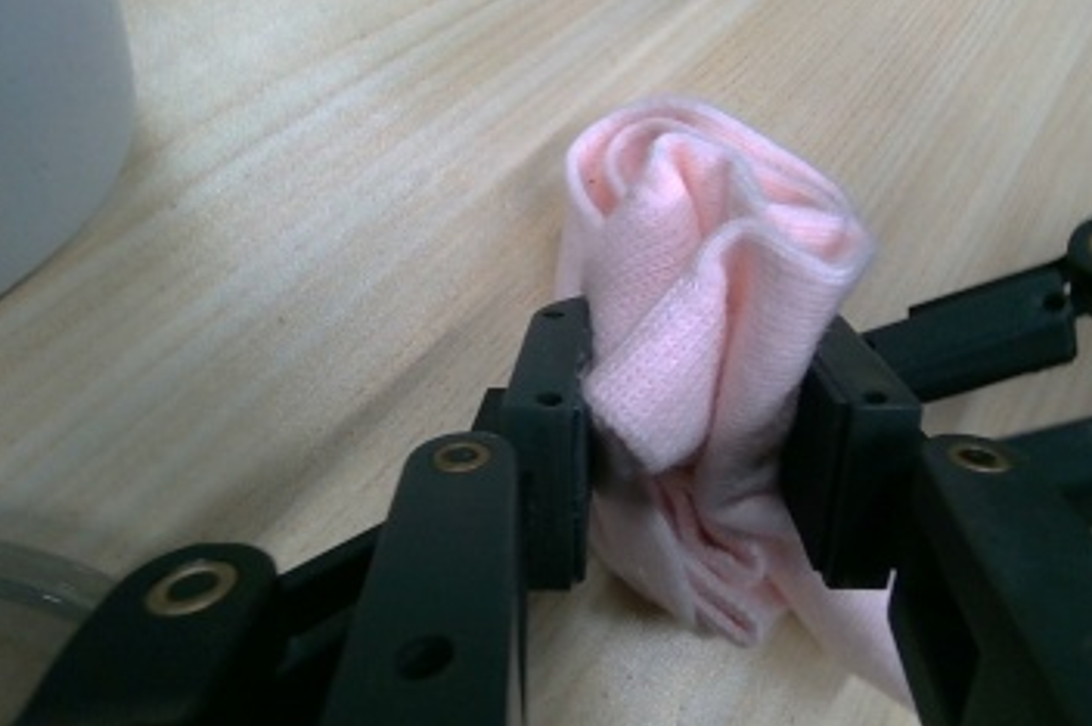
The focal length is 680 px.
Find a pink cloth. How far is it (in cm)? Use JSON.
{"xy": [715, 240], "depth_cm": 8.9}
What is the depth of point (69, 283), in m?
0.088
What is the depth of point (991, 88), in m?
0.190
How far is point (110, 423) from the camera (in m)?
0.086
